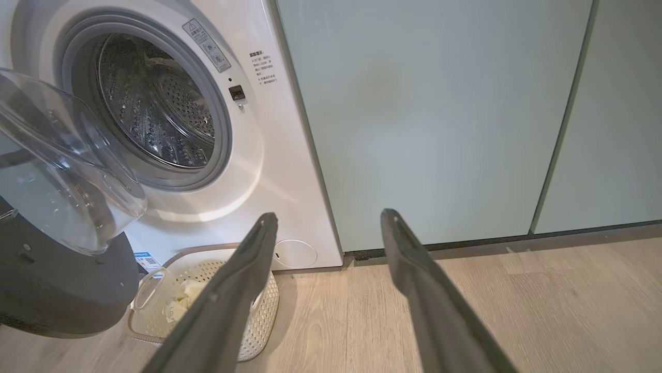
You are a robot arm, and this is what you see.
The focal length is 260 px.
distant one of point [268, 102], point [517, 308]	Point [517, 308].
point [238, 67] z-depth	16.1 inches.
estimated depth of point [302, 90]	16.0 inches.
